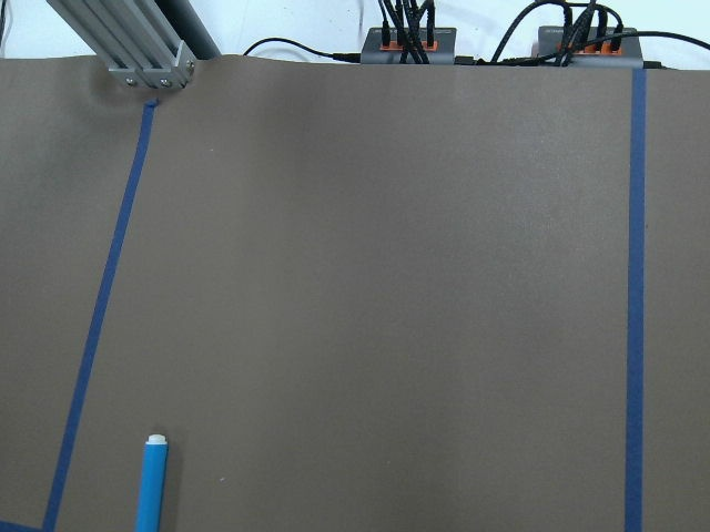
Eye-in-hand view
Query: At what distance from the camera does point (164, 54) appear?
Result: I'd estimate 16.3 inches.
Query: What distance separates point (636, 233) from the camera?
Result: The camera is 14.3 inches from point (636, 233).
Query: Farther one, point (10, 145) or point (66, 487)?
Result: Point (10, 145) is deeper.
Query: How far does point (432, 74) lie from the point of view of this shot?
Result: 16.6 inches, roughly.
Query: How far off is point (241, 426) from whoever took this picture?
Result: 14.5 inches, roughly.
Query: i need the depth for point (247, 431)
Result: 14.5 inches.
Query: need distance point (636, 233) to point (10, 145)
Result: approx 21.1 inches
